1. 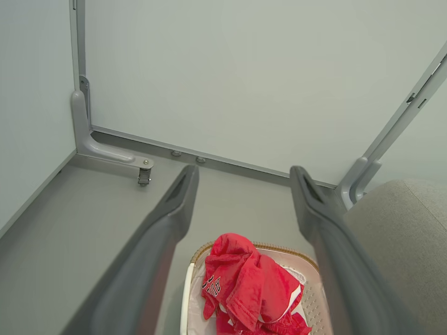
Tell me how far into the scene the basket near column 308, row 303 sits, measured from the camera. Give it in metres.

The depth is 0.49 m.

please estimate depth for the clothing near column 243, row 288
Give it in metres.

That's 0.33 m.

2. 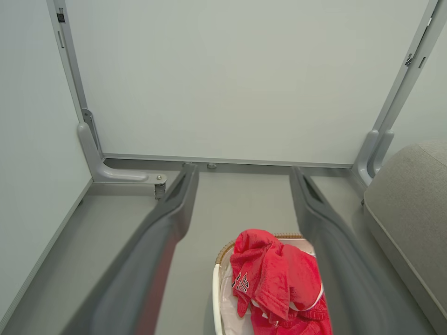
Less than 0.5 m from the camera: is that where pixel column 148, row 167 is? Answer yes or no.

no

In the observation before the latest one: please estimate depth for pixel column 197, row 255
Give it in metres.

Roughly 0.44 m from the viewpoint.

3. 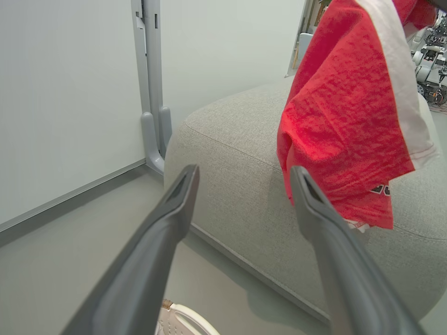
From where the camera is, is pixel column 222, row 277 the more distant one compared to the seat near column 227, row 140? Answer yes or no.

yes

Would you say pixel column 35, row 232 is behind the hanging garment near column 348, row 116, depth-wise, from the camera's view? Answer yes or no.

yes

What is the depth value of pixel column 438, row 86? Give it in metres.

2.26 m.

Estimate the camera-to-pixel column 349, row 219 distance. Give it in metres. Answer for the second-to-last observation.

That's 0.74 m.

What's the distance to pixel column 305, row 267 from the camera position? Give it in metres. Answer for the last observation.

Maybe 0.37 m.

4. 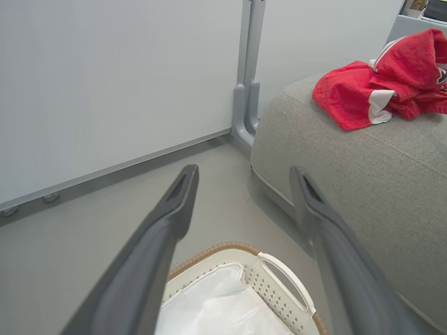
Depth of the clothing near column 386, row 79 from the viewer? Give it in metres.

About 0.36 m.

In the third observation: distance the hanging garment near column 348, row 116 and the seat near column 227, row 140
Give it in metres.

It's about 0.25 m.

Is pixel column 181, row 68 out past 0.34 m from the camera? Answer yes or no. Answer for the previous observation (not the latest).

yes

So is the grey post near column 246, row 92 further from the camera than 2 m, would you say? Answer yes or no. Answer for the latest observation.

no

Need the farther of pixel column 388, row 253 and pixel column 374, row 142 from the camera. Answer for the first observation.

The more distant is pixel column 374, row 142.

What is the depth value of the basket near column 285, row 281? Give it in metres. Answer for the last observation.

The basket near column 285, row 281 sits about 0.37 m away.

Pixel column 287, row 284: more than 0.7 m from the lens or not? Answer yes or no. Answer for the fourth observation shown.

no

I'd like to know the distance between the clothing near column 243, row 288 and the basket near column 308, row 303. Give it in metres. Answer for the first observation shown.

It's about 0.27 m.

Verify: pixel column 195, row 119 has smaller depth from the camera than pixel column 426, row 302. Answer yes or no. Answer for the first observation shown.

no

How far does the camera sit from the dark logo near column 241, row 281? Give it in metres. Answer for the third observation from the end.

The depth is 0.43 m.

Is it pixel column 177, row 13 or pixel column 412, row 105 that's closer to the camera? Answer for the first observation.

The closer one is pixel column 177, row 13.

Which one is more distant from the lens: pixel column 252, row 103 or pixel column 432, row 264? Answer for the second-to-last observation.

Pixel column 252, row 103 is farther.

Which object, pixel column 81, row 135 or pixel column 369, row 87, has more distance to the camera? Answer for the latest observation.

My answer is pixel column 81, row 135.

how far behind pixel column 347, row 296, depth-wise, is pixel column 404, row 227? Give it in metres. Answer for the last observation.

0.27 m behind.

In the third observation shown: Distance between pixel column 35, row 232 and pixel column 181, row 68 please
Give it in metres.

0.65 m or so.

